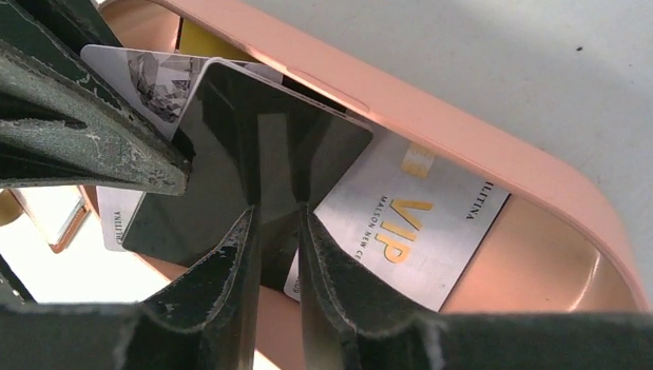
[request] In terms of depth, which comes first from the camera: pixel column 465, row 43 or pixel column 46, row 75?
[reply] pixel column 46, row 75
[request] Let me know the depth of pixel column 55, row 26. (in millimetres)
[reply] 107
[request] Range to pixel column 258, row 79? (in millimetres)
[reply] 128
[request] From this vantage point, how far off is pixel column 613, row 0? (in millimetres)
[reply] 120
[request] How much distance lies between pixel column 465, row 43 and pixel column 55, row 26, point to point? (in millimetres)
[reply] 114
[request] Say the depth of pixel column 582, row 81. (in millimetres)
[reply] 129
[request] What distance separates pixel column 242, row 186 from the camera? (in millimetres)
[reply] 149
